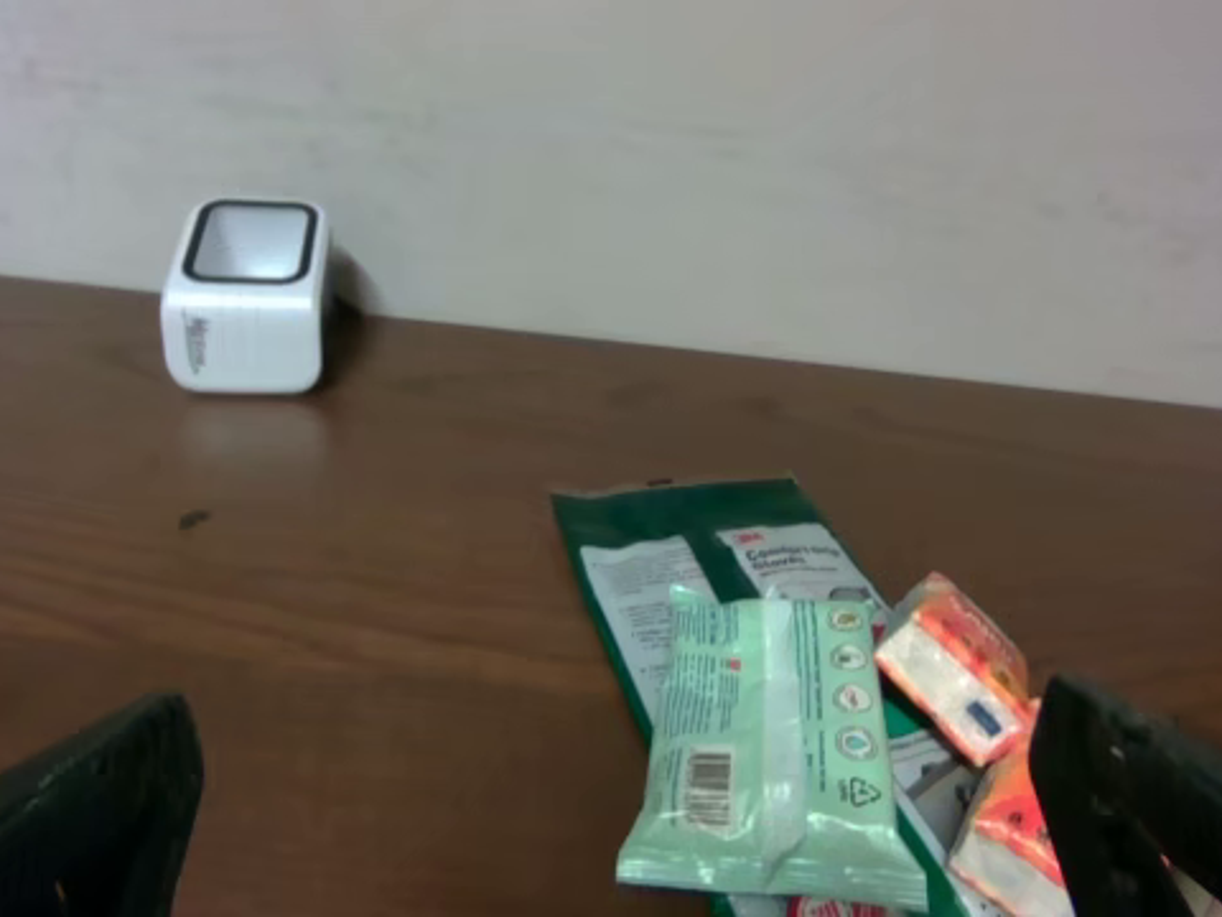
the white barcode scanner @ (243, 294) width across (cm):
8.8
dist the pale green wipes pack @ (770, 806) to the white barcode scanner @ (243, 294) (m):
0.393
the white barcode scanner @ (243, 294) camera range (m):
0.470
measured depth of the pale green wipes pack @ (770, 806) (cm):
24.3
